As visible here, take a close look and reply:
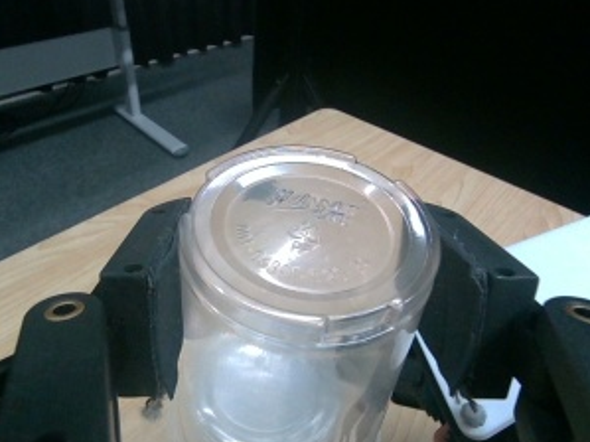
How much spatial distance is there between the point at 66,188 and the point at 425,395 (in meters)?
1.47

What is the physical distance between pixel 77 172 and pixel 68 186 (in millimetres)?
83

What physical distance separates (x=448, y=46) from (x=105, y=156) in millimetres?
1199

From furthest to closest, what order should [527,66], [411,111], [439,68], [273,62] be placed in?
[273,62] → [411,111] → [439,68] → [527,66]

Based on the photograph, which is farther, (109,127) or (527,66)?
(109,127)

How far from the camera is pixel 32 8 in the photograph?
158.9 centimetres

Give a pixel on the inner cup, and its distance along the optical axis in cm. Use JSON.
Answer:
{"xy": [304, 239], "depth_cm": 8.7}

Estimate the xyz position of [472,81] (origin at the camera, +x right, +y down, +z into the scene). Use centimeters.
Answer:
(42.1, -33.2, 105.6)

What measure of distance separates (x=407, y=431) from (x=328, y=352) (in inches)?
10.91

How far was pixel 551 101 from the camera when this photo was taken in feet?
3.11

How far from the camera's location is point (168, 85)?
2.09 metres

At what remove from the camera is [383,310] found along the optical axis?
0.08m

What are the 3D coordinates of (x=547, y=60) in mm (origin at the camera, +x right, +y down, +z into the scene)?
(517, -332, 923)

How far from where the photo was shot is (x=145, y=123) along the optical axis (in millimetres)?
1699

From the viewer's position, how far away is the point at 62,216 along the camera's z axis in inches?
50.70

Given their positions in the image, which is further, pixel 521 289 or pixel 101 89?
pixel 101 89

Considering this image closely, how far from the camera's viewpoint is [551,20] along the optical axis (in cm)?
89.3

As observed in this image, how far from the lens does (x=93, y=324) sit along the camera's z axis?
0.207ft
